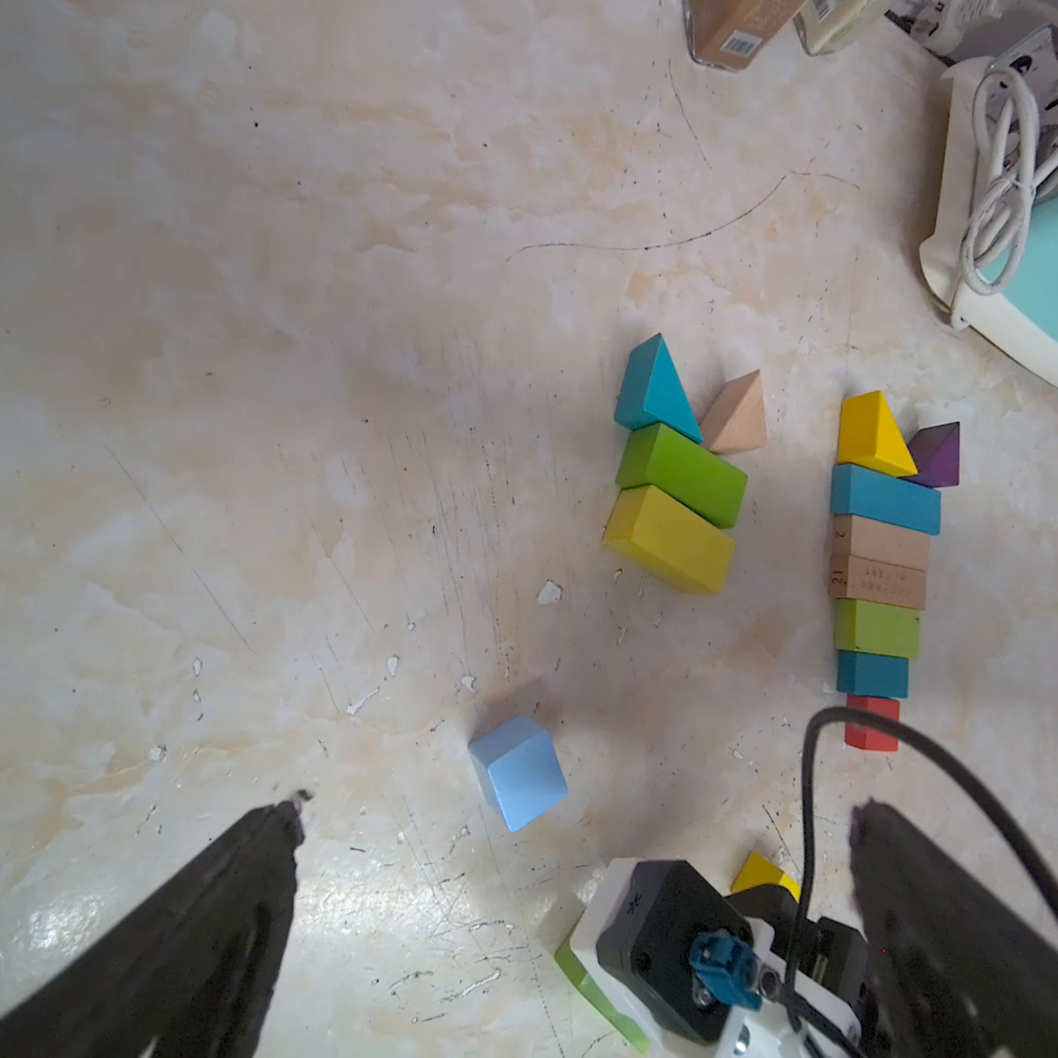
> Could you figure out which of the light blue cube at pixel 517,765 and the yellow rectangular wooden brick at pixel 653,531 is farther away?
yellow rectangular wooden brick
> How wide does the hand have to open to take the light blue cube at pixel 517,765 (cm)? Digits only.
3.3
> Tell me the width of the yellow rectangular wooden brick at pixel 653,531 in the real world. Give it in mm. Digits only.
35
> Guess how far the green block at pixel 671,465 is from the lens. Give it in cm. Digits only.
29.6
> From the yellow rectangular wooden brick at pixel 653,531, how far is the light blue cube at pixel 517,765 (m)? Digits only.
0.119
